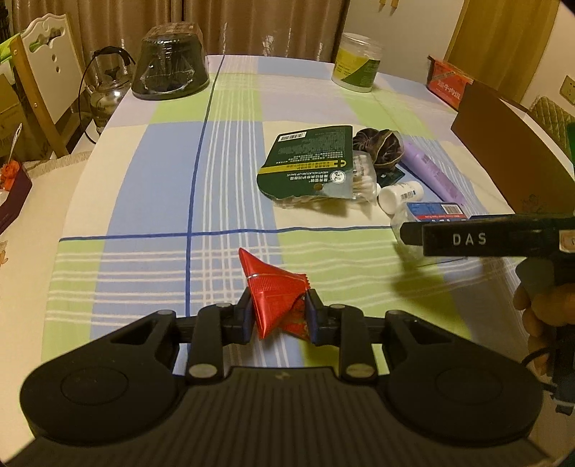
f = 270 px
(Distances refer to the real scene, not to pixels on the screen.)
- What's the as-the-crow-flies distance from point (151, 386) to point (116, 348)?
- Around 2.0 centimetres.
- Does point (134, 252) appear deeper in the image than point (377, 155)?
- Nope.
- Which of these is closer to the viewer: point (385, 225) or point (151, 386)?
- Point (151, 386).
